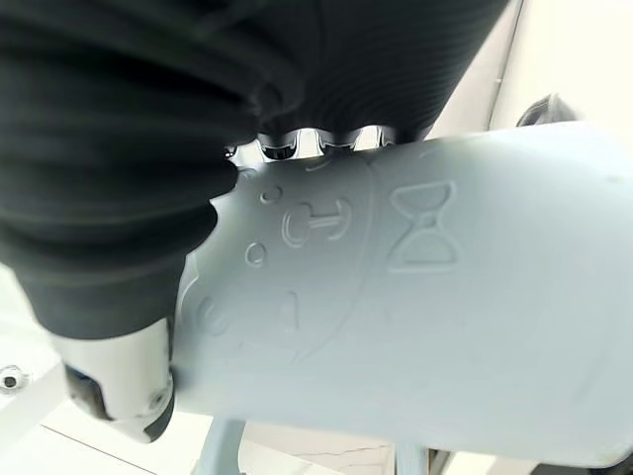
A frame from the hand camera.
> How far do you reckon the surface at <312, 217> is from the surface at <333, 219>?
They're about 0.6 cm apart.
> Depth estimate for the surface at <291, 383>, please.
About 8.2 cm.
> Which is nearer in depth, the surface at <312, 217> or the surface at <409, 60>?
The surface at <409, 60>.
